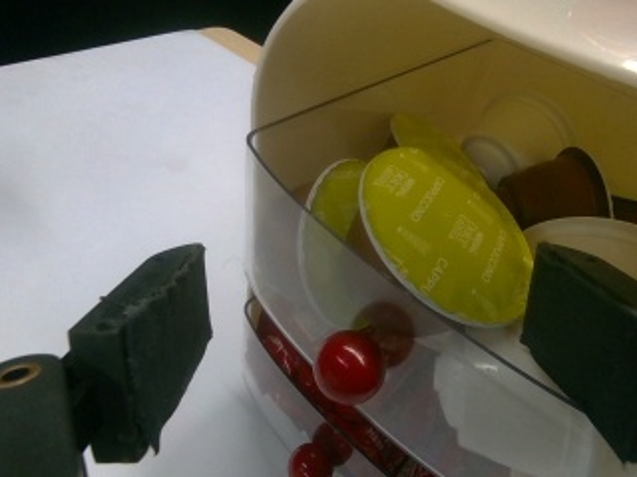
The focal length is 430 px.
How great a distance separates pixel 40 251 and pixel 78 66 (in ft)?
0.839

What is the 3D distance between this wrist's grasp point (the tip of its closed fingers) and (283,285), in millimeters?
32

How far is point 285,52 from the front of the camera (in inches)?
4.20

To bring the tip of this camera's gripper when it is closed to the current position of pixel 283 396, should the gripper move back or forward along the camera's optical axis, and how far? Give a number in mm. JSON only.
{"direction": "forward", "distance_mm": 63}

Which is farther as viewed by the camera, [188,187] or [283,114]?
[188,187]

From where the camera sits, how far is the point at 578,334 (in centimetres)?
7.7

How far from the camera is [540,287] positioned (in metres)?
0.087

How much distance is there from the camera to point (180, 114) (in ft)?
1.366

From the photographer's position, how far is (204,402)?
22.9cm

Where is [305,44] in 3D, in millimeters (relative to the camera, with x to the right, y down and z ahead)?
(-3, -48, 108)

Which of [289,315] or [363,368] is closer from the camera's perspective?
[363,368]

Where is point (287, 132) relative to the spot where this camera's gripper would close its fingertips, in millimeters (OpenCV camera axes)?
(-20, -38, 16)

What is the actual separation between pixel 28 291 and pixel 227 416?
0.477 feet

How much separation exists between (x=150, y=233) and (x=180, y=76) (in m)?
0.234

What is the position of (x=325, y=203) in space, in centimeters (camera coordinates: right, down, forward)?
(0.2, -1.0, 12.9)

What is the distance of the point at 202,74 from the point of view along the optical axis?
47.5cm

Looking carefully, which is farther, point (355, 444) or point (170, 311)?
point (355, 444)

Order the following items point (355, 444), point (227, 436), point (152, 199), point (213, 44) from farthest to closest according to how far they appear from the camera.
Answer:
point (213, 44)
point (152, 199)
point (227, 436)
point (355, 444)

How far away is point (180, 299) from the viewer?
8.0cm

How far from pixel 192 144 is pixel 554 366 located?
35.9 cm

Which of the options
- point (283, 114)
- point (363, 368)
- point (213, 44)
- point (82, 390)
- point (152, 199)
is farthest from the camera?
point (213, 44)

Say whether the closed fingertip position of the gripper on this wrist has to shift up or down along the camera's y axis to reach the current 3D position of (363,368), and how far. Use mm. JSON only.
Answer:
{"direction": "down", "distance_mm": 24}

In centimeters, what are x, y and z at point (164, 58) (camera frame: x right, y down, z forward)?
(-17.3, -20.2, 48.6)

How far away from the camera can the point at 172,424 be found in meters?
0.220

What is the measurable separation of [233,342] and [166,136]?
8.64 inches

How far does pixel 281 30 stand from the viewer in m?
0.099
